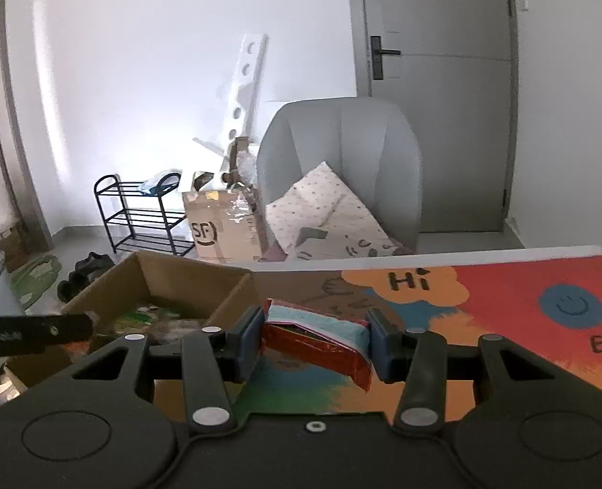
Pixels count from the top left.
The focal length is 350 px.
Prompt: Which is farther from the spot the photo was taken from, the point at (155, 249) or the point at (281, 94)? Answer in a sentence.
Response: Between the point at (155, 249) and the point at (281, 94), the one lying at greater depth is the point at (155, 249).

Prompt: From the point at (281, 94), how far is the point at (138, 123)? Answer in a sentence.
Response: From the point at (281, 94) to the point at (138, 123) it is 3.0 ft.

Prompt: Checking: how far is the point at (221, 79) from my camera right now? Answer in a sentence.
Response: Relative to the camera, the point at (221, 79) sits at a depth of 5.7 ft.

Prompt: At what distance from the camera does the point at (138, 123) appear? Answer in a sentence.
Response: Measured from the camera, the point at (138, 123) is 6.3 ft away.

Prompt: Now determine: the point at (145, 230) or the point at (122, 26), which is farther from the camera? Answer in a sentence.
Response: Checking the point at (145, 230) against the point at (122, 26), the farther from the camera turns out to be the point at (145, 230).

